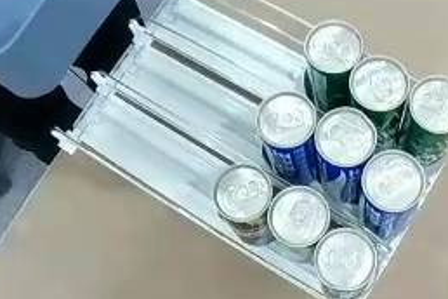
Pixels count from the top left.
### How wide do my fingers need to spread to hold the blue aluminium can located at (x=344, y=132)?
It measures about 4.3 cm.

